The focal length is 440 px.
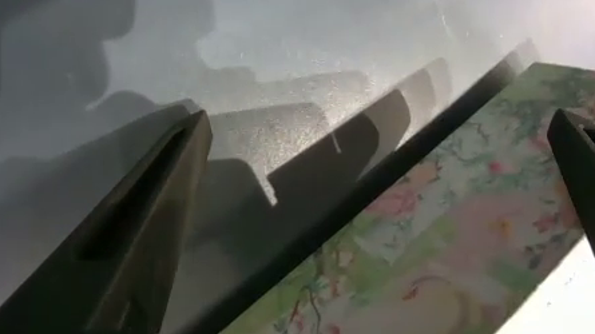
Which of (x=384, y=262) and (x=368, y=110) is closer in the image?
(x=384, y=262)

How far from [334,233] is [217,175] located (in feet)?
0.157

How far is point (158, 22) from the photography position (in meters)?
0.135

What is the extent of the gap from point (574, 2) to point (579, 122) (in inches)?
3.76

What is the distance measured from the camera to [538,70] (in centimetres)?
15.7

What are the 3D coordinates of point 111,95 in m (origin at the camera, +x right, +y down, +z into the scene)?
(-0.053, -0.021, 0.134)

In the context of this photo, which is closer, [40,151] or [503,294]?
[503,294]

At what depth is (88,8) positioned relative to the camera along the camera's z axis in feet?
0.429

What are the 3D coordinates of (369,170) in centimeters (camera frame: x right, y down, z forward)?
(2.7, 0.1, 16.2)

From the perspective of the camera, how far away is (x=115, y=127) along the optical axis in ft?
0.445

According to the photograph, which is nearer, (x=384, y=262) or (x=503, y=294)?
(x=503, y=294)

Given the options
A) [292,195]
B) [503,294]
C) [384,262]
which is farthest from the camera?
[292,195]

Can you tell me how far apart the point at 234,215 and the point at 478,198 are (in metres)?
0.078

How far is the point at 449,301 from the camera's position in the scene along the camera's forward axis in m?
0.108

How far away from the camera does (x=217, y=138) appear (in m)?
0.144

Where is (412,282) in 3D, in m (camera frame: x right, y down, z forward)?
(0.032, 0.031, 0.118)

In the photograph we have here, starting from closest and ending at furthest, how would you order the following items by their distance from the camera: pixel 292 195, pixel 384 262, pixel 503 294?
pixel 503 294 < pixel 384 262 < pixel 292 195

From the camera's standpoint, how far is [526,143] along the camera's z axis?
0.437 ft

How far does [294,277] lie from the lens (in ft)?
0.474

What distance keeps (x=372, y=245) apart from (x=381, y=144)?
42 millimetres

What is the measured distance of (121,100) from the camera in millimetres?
135

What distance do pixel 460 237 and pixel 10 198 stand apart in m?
0.126

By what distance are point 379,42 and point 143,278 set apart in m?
0.108
